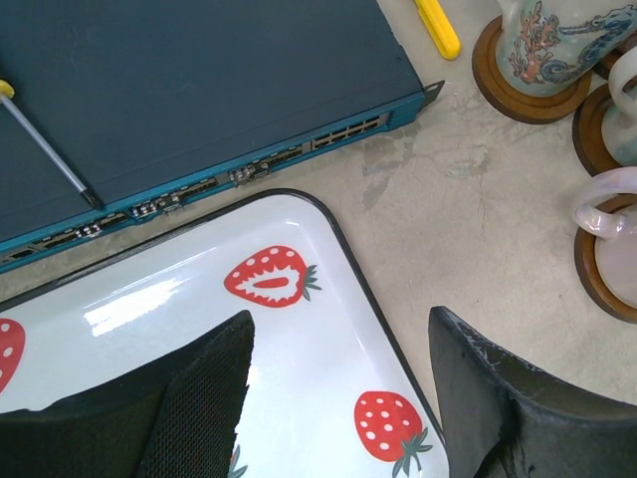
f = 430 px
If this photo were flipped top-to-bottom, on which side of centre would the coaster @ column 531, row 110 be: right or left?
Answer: right
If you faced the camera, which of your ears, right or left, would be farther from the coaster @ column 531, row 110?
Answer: right
